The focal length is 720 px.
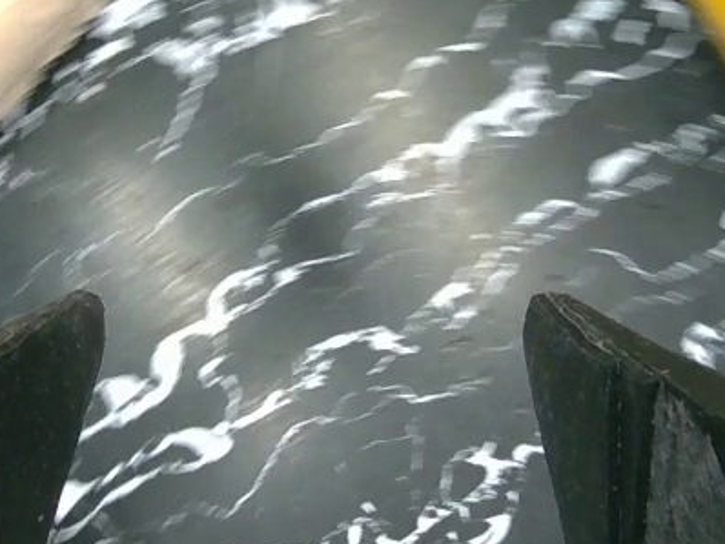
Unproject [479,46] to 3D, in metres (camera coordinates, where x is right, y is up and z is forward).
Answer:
(0.055, 0.106, 0.330)

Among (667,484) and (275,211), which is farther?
(275,211)

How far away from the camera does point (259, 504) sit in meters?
0.362

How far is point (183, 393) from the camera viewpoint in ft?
1.144

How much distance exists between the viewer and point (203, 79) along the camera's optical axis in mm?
322

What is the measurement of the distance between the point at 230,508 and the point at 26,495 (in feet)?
0.855

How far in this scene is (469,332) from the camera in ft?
1.163

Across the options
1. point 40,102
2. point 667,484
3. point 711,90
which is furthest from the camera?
point 711,90

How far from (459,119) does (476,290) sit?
0.083 metres

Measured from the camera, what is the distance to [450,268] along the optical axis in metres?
0.348

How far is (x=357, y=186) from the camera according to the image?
0.337m

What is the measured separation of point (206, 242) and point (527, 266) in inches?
6.08

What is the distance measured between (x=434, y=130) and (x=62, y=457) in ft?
0.804

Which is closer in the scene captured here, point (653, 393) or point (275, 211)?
point (653, 393)

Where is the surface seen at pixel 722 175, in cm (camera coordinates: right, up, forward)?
(17.7, 4.8, 35.1)

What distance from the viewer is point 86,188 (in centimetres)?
32.7

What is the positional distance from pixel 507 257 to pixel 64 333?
25.4cm

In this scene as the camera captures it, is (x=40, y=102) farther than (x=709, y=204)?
No

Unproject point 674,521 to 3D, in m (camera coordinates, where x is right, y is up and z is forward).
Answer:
(0.036, -0.029, 0.085)

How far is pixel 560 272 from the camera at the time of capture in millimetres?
353

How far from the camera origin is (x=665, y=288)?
0.359 metres

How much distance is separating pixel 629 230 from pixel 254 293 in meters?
0.185

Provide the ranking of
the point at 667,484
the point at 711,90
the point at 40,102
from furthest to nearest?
the point at 711,90
the point at 40,102
the point at 667,484
